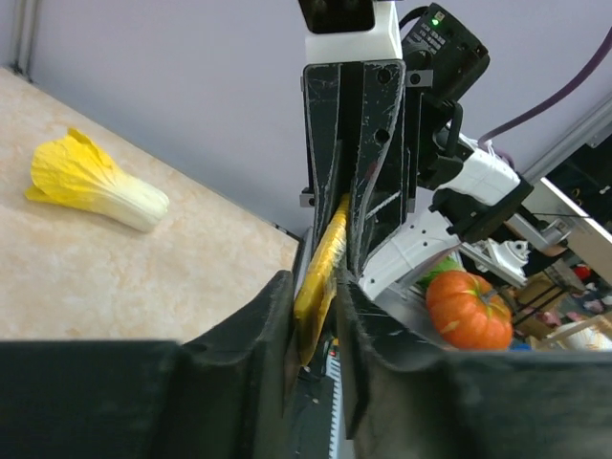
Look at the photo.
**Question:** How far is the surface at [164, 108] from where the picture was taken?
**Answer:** about 820 millimetres

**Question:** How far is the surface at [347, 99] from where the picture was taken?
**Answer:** about 223 millimetres

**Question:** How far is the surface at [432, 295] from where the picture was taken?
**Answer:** about 963 millimetres

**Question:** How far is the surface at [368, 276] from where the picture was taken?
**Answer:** about 597 millimetres

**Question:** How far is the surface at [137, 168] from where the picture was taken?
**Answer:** about 761 millimetres

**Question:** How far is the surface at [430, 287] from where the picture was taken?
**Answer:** about 982 millimetres

